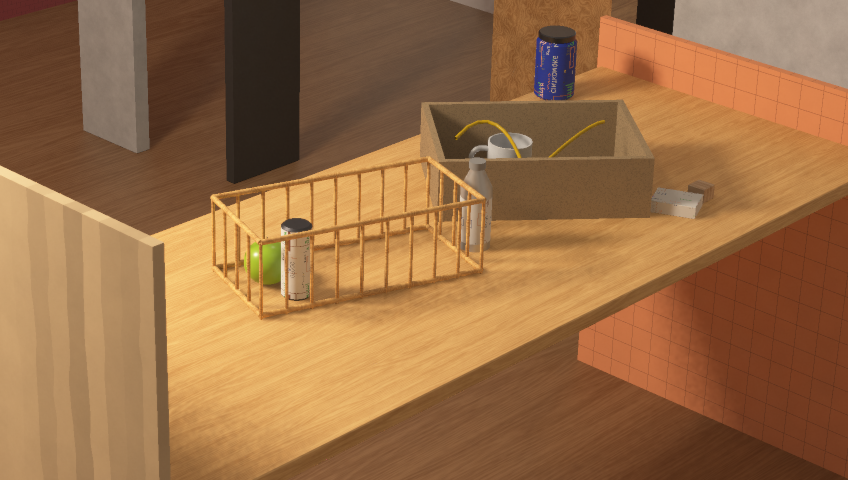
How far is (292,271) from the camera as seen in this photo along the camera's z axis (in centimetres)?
348.0

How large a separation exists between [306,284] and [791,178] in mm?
1090

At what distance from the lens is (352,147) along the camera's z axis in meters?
6.085

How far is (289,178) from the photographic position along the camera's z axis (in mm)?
5863

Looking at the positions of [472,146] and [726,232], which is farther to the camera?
[472,146]

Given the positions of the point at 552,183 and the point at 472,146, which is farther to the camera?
the point at 472,146

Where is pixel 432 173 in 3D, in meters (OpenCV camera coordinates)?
(0.016, -0.124, 3.874)

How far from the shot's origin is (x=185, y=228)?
3760 millimetres

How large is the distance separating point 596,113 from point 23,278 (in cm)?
150.7

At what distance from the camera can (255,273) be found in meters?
3.525

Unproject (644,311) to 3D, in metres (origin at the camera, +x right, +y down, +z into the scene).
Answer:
(0.504, 0.163, 4.730)

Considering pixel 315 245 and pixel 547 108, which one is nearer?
pixel 315 245

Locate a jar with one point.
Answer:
[555, 63]

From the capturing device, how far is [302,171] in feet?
19.394

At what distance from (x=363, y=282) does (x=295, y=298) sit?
0.388 feet

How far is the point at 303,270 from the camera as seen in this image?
11.423 feet

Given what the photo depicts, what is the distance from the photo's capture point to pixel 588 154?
4109 mm

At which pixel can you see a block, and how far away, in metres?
(702, 189), 3.917 metres

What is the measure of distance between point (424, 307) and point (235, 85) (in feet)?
7.606
